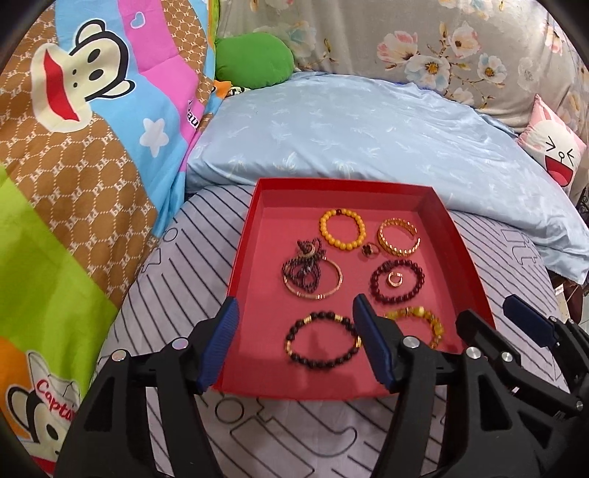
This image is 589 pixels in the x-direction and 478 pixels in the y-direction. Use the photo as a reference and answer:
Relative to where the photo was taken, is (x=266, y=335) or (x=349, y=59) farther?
(x=349, y=59)

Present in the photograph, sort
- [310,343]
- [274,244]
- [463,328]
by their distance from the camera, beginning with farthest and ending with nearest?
1. [274,244]
2. [310,343]
3. [463,328]

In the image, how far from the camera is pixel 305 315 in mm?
208

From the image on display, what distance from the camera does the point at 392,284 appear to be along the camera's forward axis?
0.731ft

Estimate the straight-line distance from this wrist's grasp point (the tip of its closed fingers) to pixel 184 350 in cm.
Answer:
7.4

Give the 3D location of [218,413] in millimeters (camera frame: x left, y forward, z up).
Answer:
(66, 145, -151)

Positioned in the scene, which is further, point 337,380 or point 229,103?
point 229,103

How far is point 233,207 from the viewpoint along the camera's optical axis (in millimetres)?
313

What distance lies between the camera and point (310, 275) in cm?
23.7

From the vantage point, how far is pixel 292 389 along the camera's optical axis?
16.1 cm

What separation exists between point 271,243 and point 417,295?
0.179m

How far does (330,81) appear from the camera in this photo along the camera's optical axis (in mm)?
729

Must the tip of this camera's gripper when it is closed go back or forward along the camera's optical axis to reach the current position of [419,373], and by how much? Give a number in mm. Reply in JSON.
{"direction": "back", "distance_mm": 76}

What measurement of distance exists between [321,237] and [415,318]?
14.4cm

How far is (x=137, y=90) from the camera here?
229mm

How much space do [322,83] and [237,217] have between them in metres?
0.727

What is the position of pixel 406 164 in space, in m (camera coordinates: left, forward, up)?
(-0.189, 0.332, 0.125)

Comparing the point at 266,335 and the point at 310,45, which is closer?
the point at 266,335

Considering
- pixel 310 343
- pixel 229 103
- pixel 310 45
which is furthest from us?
pixel 310 45

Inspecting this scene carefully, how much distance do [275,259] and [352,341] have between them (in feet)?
0.399

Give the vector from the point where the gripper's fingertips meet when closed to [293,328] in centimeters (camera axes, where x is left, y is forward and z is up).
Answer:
(0.0, 6.3, -4.7)

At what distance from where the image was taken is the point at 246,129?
40.8 cm

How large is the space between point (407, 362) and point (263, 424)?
0.150 metres

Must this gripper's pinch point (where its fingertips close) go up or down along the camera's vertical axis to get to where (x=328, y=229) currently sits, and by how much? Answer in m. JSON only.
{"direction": "up", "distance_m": 0.047}

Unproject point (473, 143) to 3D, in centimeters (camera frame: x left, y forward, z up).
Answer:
(-50.4, 44.4, 26.9)

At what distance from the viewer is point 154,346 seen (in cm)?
18.0

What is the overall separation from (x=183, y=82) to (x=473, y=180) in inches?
22.74
